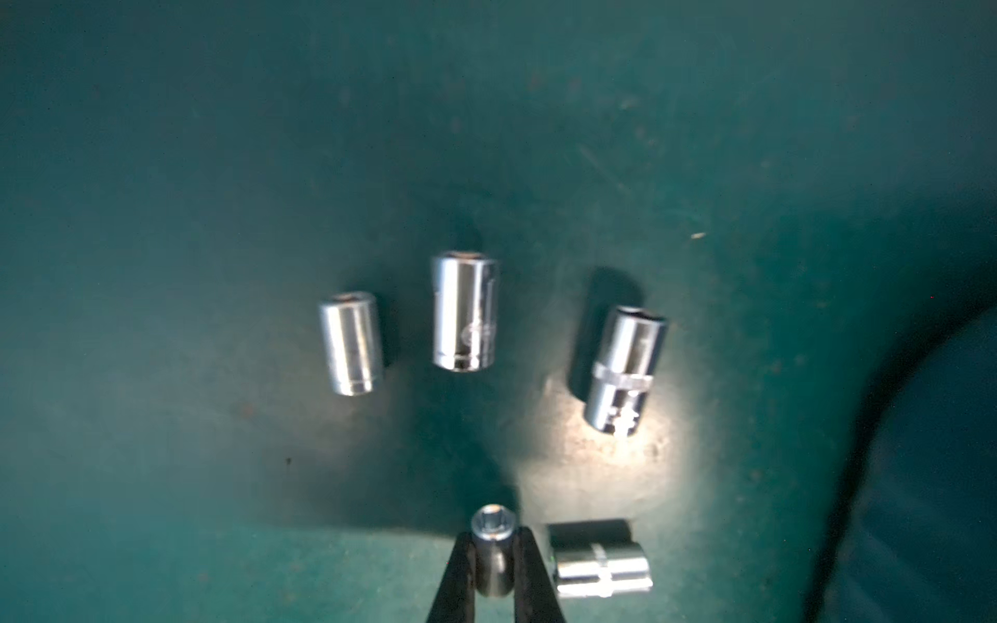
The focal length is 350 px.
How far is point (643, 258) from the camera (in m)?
0.075
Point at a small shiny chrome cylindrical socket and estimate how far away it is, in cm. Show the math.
Pixel: (351, 332)
Edges: (326, 347), (380, 339)
Size in the image = sqrt((380 - 326)**2 + (347 - 339)**2) = 55 px
Actual size ~ 1.1 cm
Distance from the camera = focal length * actual size / size in the image = 350 * 1.1 / 55 = 7.0 cm
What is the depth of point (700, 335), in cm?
8.2
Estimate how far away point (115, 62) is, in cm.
6.1
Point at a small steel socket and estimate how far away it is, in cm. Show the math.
Pixel: (635, 329)
Edges: (595, 362), (652, 379)
Size in the image = sqrt((652 - 595)**2 + (379 - 362)**2) = 59 px
Actual size ~ 1.2 cm
Distance from the camera = focal length * actual size / size in the image = 350 * 1.2 / 59 = 7.1 cm
